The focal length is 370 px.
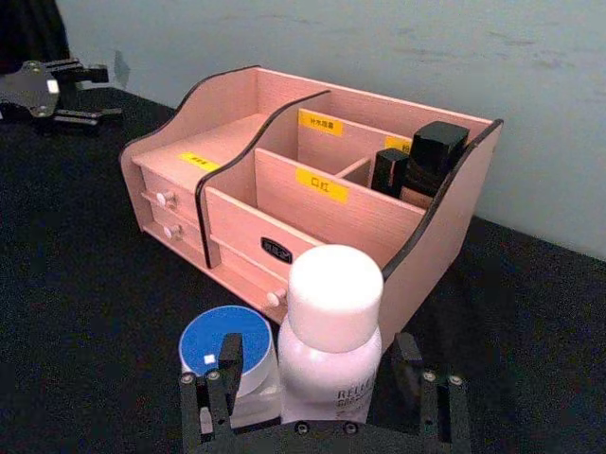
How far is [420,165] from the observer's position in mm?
251

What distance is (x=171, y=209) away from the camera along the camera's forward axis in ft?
1.148

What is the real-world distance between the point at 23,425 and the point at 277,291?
0.602 ft

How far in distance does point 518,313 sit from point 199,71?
23.35 inches

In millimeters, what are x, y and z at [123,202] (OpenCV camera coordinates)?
(-212, -29, 444)

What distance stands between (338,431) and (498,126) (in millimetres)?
266

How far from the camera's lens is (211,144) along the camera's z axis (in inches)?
15.02

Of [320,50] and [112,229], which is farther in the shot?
[320,50]

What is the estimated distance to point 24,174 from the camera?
493 millimetres

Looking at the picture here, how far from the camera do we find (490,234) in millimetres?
403

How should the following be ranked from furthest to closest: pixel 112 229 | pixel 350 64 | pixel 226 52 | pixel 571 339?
pixel 226 52 → pixel 350 64 → pixel 112 229 → pixel 571 339

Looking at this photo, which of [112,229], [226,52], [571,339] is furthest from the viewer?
[226,52]

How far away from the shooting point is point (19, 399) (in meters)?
0.245

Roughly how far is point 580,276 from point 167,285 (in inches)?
15.13

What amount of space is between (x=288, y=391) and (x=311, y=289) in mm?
60

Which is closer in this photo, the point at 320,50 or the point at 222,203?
the point at 222,203

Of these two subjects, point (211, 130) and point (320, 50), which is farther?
point (320, 50)

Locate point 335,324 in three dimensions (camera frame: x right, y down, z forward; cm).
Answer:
(1.2, 3.4, 13.0)

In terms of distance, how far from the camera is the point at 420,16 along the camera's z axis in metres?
0.383

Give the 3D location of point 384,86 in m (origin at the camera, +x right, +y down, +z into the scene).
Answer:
(0.101, -0.168, 0.444)

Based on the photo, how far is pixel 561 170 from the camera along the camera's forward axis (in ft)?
1.203

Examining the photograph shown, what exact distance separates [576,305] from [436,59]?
0.273 meters

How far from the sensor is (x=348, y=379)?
14.3 centimetres
